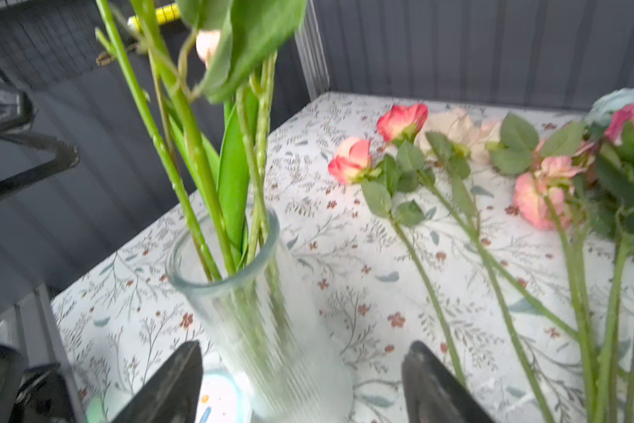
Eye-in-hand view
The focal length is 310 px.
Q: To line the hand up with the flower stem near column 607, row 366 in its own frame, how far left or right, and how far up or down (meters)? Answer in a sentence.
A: In the tool frame, pointing the fingers straight at the flower stem near column 607, row 366 calls for a shift of 0.221 meters right and 0.122 meters down.
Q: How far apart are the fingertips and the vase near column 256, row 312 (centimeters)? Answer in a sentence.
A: The distance from the fingertips to the vase near column 256, row 312 is 7.7 centimeters.
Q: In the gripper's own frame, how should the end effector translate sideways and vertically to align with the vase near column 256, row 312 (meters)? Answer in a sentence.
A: To line the gripper up with the vase near column 256, row 312 in its own frame, it should move 0.024 meters left and 0.046 meters down.
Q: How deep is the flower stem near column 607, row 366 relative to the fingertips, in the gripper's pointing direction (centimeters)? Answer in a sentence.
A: Along the tool axis, the flower stem near column 607, row 366 sits beyond the tool tip by 7.8 centimeters.
